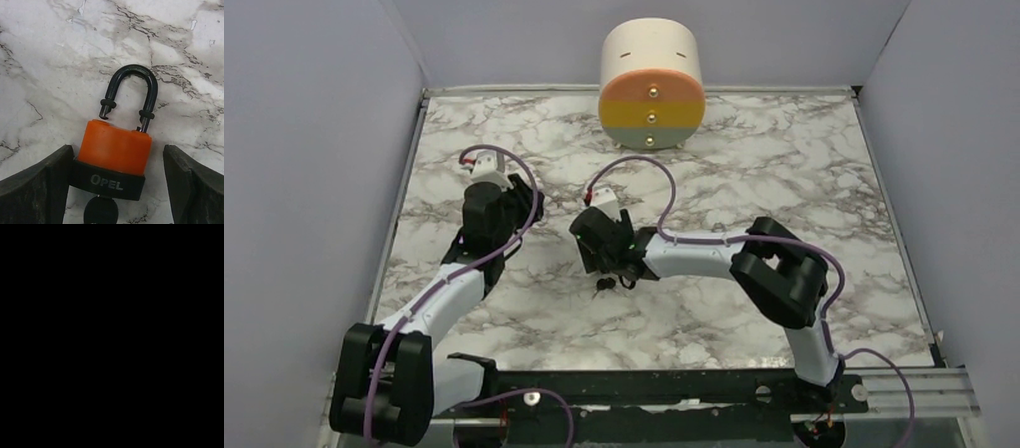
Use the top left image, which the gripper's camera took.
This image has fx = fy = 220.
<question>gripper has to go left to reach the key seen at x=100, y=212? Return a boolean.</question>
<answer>true</answer>
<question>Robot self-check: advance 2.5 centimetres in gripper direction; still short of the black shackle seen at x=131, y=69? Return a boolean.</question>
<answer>true</answer>
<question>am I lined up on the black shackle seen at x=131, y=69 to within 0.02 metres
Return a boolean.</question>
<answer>false</answer>
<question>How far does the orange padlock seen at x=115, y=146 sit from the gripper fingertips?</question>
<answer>18 millimetres</answer>
